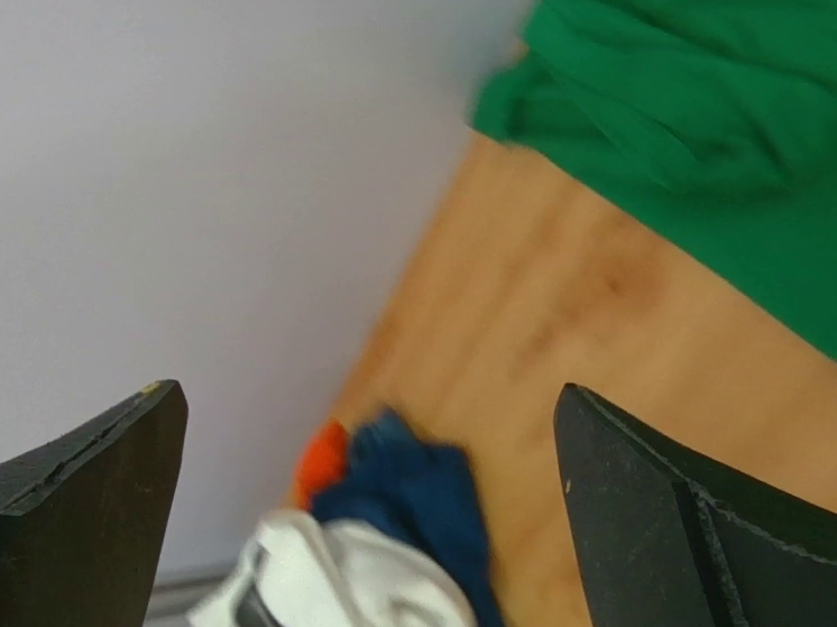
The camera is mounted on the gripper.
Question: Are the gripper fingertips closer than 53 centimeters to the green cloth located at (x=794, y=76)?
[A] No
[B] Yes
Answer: [B] Yes

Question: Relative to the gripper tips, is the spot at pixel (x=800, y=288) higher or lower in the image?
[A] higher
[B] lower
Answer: [A] higher

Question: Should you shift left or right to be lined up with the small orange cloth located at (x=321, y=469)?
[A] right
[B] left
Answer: [B] left

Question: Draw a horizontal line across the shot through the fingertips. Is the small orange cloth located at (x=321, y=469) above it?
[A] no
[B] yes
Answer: [A] no

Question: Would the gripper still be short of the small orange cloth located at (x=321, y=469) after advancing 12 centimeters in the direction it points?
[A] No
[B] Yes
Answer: [B] Yes

